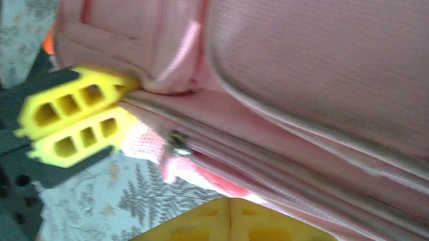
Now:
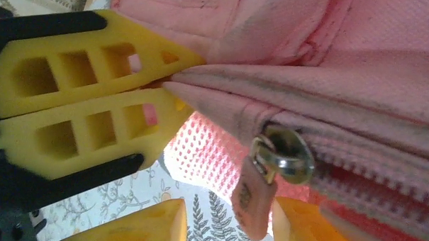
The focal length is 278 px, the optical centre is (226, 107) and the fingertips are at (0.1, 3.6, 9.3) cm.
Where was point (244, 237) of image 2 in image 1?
[174, 187]
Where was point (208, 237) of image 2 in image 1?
[149, 191]
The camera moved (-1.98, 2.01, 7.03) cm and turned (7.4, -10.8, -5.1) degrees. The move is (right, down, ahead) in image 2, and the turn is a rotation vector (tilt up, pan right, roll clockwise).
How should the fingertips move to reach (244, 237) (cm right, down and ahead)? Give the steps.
In image 1: (174, 187)
Lens distortion: small
With the camera's turn undone = (174, 187) rotated by (-7.4, 10.8, 5.1) degrees = (217, 223)
Shift in x = 217 - 244 = -27 px
Pixels from centre = 217 - 226 = -9 px
Depth = (focal length * move right - pixels from centre * move ahead) / shift = (278 * (-1.98) - (-9) * 7.03) / (-27) = (-550.44 - (-63.27)) / (-27) = -487.17 / (-27) = 18.0 cm
Right of the camera = (x - centre x) * depth / focal length = (244 - 226) * 18.0 / 278 = 1.2 cm
Down from the camera = (y - centre y) * depth / focal length = (237 - 107) * 18.0 / 278 = 8.4 cm
Offset = (right, down, depth) - fingertips = (1.2, 8.4, 18.0) - (0.1, 3.6, 9.3) = (1.1, 4.8, 8.7) cm
If I closed now, would that point be between the fingertips? no
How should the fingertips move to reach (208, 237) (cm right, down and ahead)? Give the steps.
In image 1: (149, 191)
Lens distortion: small
With the camera's turn undone = (149, 191) rotated by (-7.4, 10.8, 5.1) degrees = (192, 223)
Shift in x = 192 - 208 = -16 px
Pixels from centre = 192 - 226 = -34 px
Depth = (focal length * move right - pixels from centre * move ahead) / shift = (278 * (-1.98) - (-34) * 7.03) / (-16) = (-550.44 - (-239.02)) / (-16) = -311.42 / (-16) = 19.5 cm
Right of the camera = (x - centre x) * depth / focal length = (208 - 226) * 19.5 / 278 = -1.3 cm
Down from the camera = (y - centre y) * depth / focal length = (237 - 107) * 19.5 / 278 = 9.1 cm
Offset = (right, down, depth) - fingertips = (-1.3, 9.1, 19.5) - (0.1, 3.6, 9.3) = (-1.4, 5.5, 10.2) cm
If I closed now, would that point be between the fingertips? no
